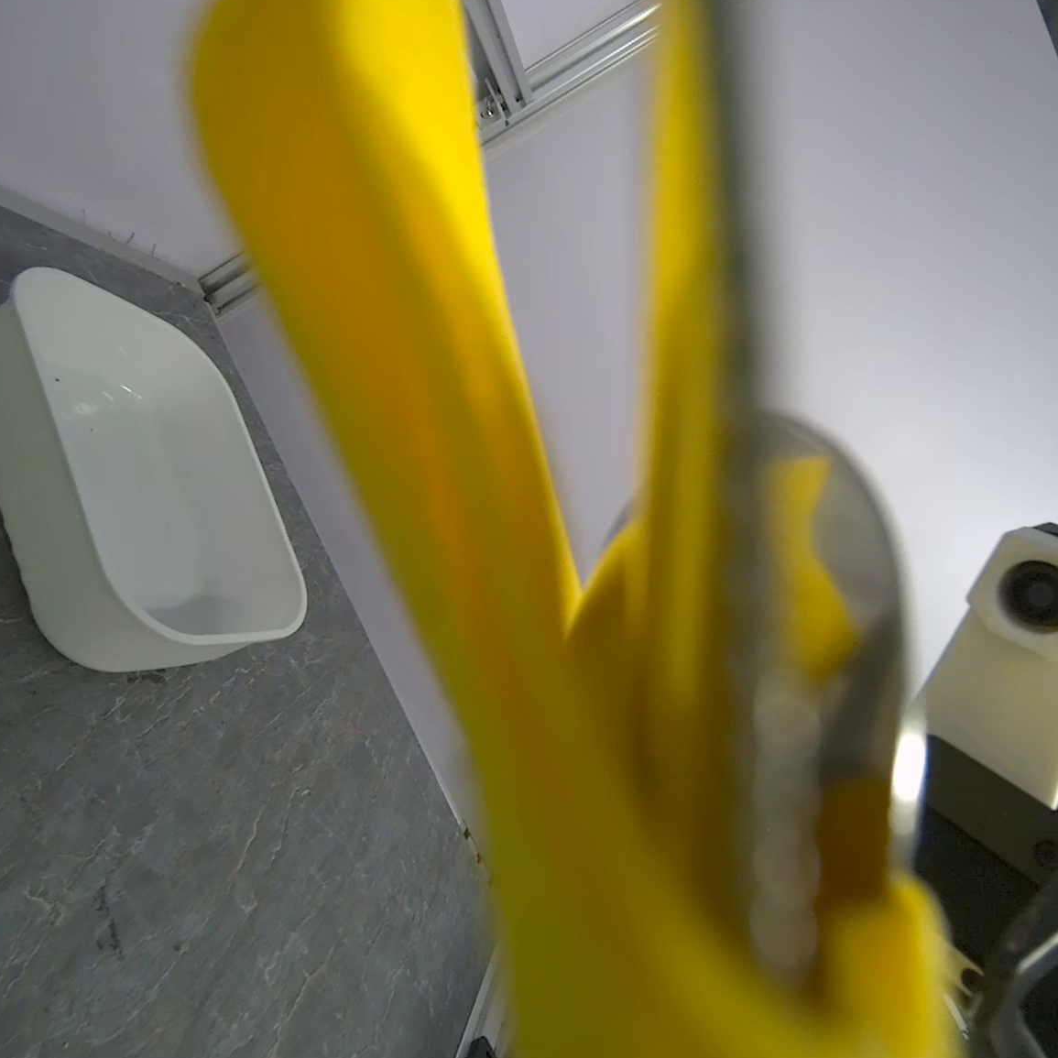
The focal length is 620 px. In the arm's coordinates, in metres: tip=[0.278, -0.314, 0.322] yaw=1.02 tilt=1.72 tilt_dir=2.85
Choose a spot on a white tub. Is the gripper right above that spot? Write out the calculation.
White tub: at (11, 387)
Spot straight below the gripper: left of the image
Error right in the image ≈ -0.237 m, after correcting for the viewing angle (in raw pixels, the point is right of the landing spot)
Error up in the image ≈ 0.272 m
Image right, in the arm's axes = (cos(yaw), sin(yaw)) = (cos(1.02), sin(1.02)) = (0.523, 0.852)
Image up, in the arm's axes = (-sin(yaw), cos(yaw)) = (-0.852, 0.523)
Move = error right × image right + error up × image up = -0.237 × (0.523, 0.852) + 0.272 × (-0.852, 0.523) = (-0.356, -0.060) m
New position = tip + move = (0.278, -0.314) + (-0.356, -0.060) = (-0.078, -0.374) m
Length of the move = √((-0.356)² + (-0.060)²) = 0.361 m
Lined up (within 0.02 m)? 0.361 ≥ 0.02, so no
